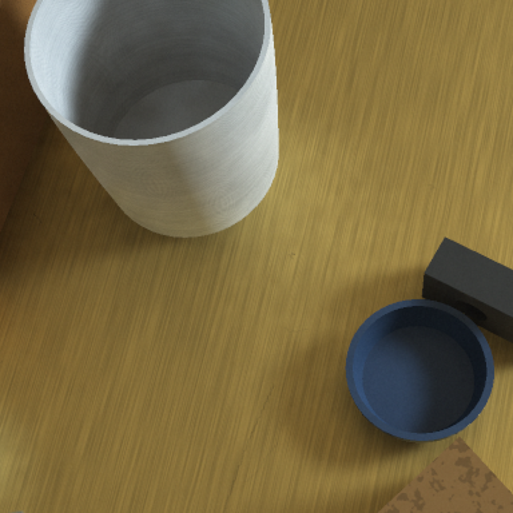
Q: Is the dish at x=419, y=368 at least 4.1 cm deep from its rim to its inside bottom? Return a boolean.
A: False
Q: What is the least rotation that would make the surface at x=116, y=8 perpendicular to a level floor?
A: Roughly 3 deg
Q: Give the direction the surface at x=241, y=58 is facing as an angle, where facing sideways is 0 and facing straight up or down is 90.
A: Roughly 4 deg
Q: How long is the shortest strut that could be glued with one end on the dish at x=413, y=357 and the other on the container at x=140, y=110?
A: Roughly 8.7 cm
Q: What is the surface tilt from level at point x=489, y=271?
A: Roughly 0 deg
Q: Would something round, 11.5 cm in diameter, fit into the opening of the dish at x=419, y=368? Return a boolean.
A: False
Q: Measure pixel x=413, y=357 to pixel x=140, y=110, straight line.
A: Roughly 20.2 cm
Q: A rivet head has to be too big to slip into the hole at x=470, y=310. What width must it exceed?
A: Roughly 1.7 cm
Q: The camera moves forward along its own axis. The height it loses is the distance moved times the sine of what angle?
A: Roughly 68 deg
